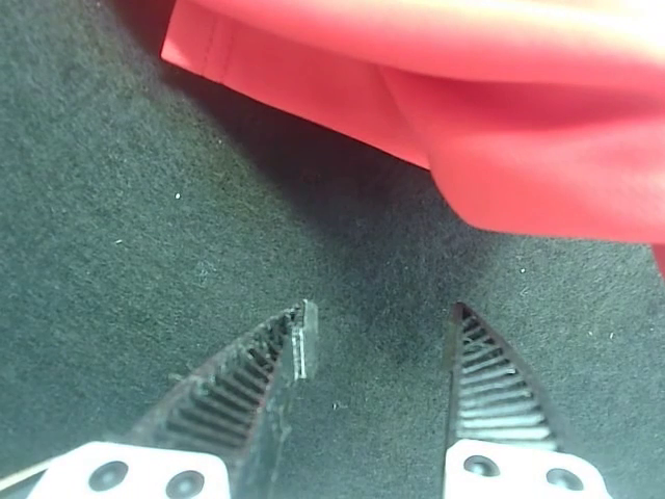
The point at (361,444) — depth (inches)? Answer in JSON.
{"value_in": 6.8}

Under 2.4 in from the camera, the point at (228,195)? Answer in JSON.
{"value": false}

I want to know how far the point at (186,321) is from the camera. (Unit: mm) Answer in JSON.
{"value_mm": 157}

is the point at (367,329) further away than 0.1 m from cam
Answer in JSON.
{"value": true}

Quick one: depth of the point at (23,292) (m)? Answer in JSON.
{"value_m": 0.148}

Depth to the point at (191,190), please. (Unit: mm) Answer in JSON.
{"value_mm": 150}

